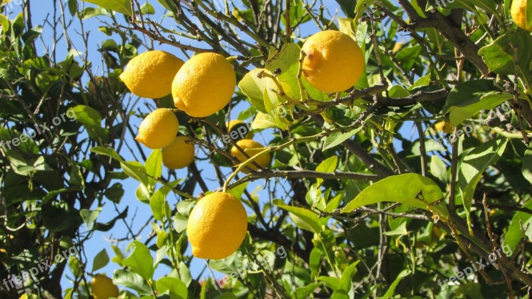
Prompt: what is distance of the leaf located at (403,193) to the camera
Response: Around 95.9 centimeters.

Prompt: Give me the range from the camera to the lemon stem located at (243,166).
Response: Maybe 99.6 centimeters.

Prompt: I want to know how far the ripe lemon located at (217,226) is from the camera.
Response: The ripe lemon located at (217,226) sits about 94.0 centimeters away.

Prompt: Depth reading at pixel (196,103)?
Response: Pixel (196,103) sits about 93.9 centimeters away.

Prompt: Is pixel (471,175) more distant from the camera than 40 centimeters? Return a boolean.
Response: true

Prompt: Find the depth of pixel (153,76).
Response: That's 100.2 centimeters.

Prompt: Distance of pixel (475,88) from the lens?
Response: About 97.4 centimeters from the camera.

